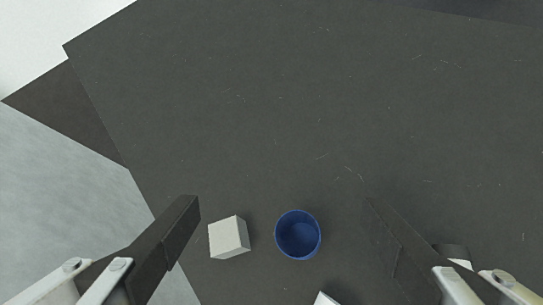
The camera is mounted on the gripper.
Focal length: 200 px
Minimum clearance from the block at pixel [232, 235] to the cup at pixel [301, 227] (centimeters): 4.7
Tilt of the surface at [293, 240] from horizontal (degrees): 0
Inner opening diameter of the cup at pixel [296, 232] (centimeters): 4.9
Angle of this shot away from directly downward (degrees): 34
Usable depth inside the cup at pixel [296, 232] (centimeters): 5.6
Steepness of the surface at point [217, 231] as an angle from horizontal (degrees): 0
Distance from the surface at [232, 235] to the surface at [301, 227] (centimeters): 9.5
